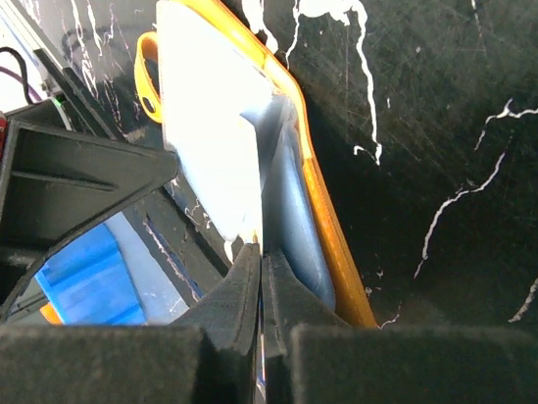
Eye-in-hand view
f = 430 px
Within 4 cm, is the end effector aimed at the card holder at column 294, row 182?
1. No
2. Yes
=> 2.
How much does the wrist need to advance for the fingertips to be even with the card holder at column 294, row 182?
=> 0.007 m
